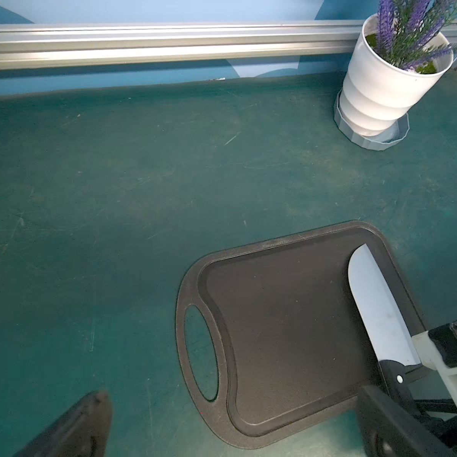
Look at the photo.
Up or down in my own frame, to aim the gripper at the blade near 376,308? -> For pointing at the blade near 376,308, the required vertical shift in the gripper frame is down.
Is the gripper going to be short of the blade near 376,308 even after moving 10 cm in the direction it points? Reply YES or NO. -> YES
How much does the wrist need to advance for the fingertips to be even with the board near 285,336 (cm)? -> Around 15.7 cm forward.
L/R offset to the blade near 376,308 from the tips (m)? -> I'd say 0.178 m right.
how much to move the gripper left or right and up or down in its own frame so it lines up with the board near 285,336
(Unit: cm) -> Move the gripper 5.9 cm right and 13.9 cm down.
